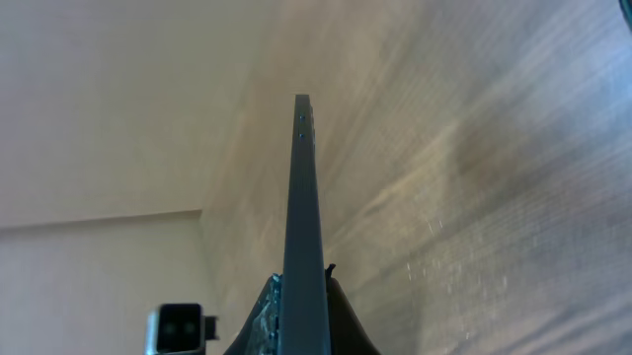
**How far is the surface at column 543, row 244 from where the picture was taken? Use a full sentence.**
In camera coordinates, the surface at column 543, row 244 has a depth of 23.1cm.

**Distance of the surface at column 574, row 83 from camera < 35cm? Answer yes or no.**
Yes

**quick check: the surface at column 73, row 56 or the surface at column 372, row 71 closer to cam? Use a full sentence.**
Measured from the camera, the closer of the surface at column 73, row 56 and the surface at column 372, row 71 is the surface at column 372, row 71.

